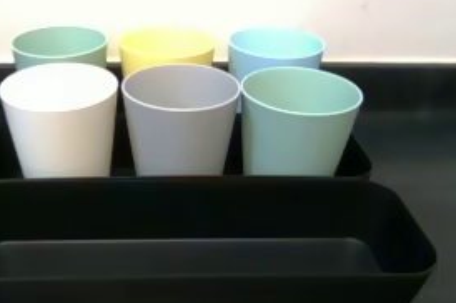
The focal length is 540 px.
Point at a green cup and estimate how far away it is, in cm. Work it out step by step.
Position in the image: (278, 135)
Endpoints: (243, 121), (353, 121)
Apparent size = 353 - 243 = 110 px
True size ≈ 6.6 cm
Distance from the camera = focal length × true size / apparent size = 540 × 6.6 / 110 = 32.4 cm
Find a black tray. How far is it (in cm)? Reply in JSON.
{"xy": [79, 252], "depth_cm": 34.1}
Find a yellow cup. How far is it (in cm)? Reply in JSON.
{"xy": [157, 40], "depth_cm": 44.3}
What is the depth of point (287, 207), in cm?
33.6
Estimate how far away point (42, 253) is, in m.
0.340
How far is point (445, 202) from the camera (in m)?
0.392
